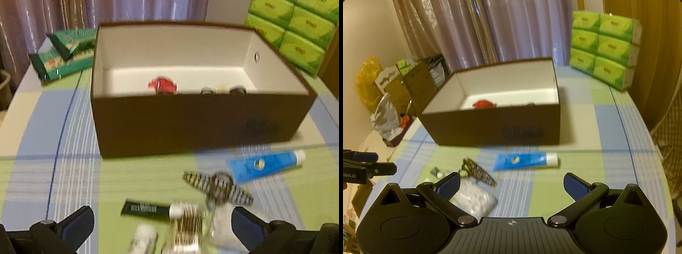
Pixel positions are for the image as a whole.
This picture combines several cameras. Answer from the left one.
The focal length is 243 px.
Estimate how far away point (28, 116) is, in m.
0.404
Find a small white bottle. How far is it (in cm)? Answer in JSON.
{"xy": [142, 244], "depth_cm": 25.8}
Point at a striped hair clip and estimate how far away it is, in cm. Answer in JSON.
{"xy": [216, 186], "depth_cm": 30.5}
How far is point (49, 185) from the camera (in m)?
0.324
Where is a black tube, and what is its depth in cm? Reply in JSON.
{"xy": [148, 208], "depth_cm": 29.7}
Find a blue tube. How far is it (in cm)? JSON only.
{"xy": [265, 163], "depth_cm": 36.8}
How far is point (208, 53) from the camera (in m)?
0.512
